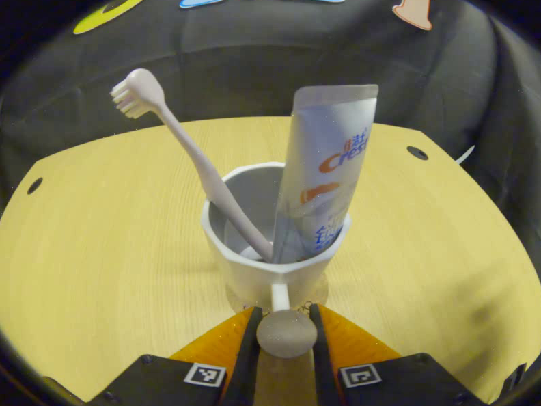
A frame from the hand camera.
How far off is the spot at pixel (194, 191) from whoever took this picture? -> 28.2 cm
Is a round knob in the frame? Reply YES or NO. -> YES
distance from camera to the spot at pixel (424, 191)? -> 30.9 cm
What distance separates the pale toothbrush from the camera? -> 12.5 cm
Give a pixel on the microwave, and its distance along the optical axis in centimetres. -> can't see any microwave
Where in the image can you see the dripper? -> can't see any dripper
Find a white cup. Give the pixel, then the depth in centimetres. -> (273, 269), 11.2 cm
